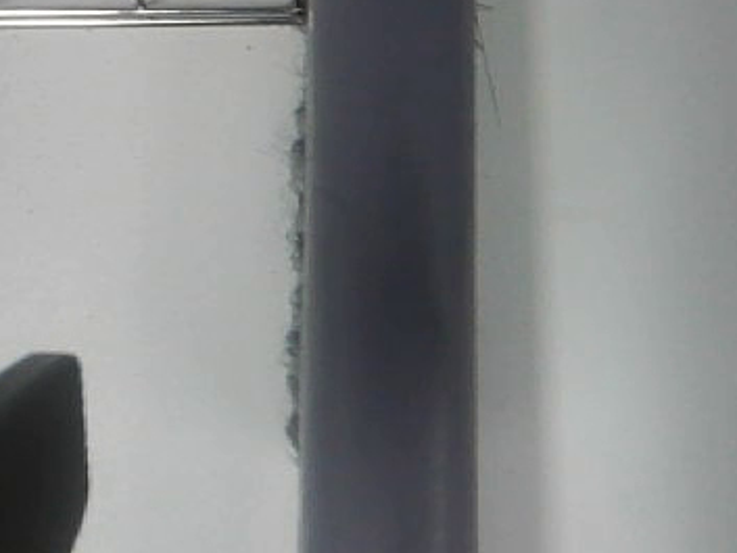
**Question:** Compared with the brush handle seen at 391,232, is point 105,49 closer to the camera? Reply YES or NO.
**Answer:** NO

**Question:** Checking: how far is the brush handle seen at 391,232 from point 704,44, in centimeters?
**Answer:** Just about 15.0cm.

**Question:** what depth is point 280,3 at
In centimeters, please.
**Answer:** That's 26.9cm.

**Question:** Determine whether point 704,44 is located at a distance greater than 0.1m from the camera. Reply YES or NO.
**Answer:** YES

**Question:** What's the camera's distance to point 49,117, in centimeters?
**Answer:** Point 49,117 sits about 27.0cm away.

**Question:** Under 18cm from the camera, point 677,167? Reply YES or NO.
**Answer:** NO

